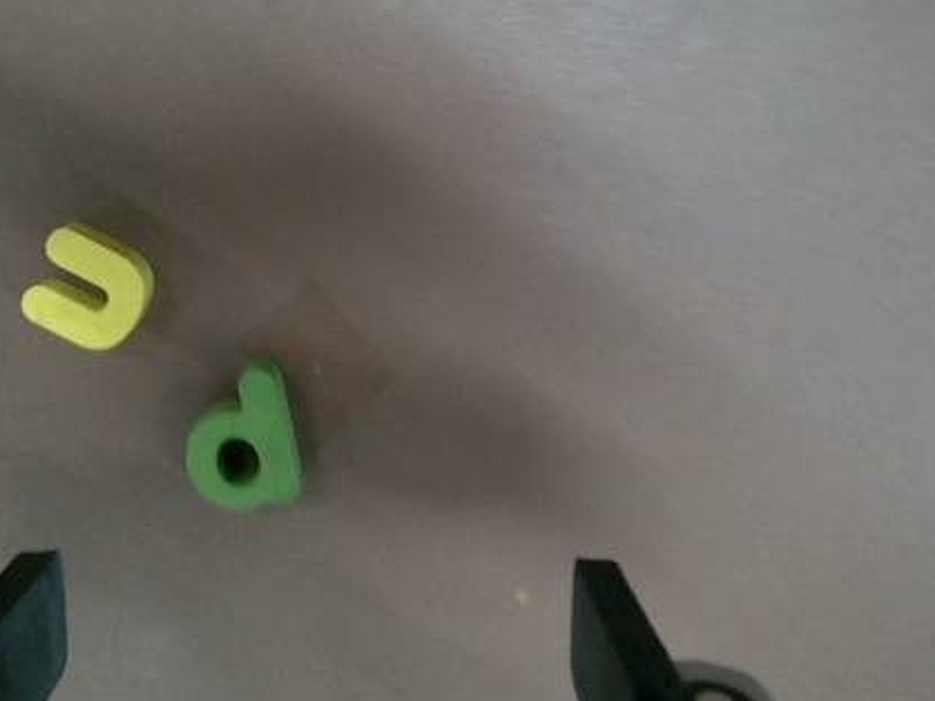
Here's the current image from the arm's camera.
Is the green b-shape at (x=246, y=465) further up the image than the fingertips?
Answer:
yes
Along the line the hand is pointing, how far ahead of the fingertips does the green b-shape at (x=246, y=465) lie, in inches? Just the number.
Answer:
1.6
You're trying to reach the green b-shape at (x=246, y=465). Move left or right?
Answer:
left
